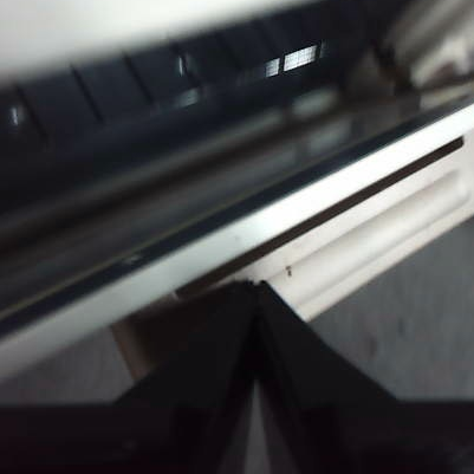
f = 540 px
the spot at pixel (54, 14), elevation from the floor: 19.5cm.
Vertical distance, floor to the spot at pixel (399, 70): 7.3cm.
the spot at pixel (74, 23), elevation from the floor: 19.5cm.
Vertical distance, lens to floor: 29.1cm.
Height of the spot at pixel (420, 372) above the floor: 0.0cm.
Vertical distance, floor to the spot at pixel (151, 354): 12.5cm.
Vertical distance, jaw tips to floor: 17.2cm.
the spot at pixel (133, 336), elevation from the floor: 12.6cm.
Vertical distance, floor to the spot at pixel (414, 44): 9.4cm.
